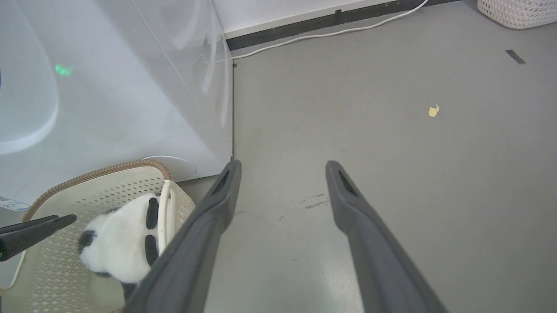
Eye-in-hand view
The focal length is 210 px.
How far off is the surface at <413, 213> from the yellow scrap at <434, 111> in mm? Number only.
292

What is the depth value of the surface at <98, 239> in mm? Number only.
374

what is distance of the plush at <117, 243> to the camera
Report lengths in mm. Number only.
352

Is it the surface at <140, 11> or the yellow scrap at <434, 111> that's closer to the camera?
surface at <140, 11>

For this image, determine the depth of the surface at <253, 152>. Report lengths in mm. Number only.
561

